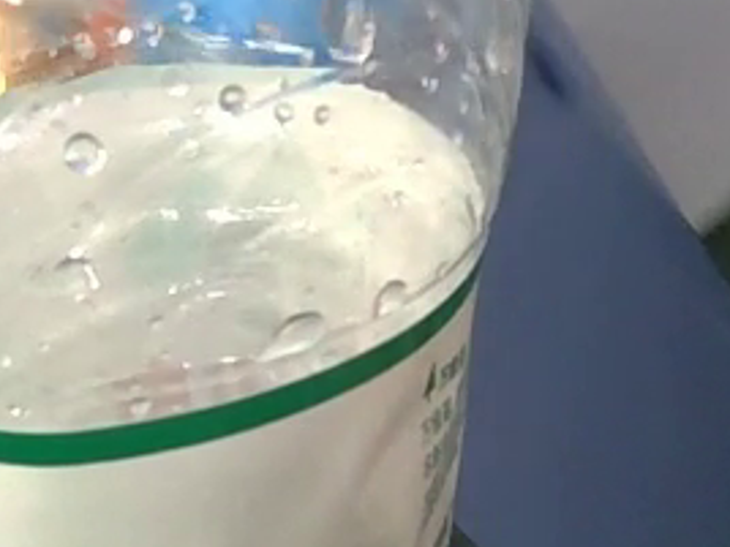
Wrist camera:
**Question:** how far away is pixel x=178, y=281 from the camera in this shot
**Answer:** 8 centimeters

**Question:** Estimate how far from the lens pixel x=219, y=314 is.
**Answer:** 7 centimeters

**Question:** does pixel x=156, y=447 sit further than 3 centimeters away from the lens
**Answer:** yes

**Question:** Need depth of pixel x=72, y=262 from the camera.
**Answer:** 8 centimeters

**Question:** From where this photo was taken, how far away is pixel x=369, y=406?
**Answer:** 8 centimeters

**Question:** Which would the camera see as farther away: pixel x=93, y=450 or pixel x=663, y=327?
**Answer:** pixel x=663, y=327

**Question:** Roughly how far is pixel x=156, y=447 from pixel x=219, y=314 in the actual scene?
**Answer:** 1 centimeter

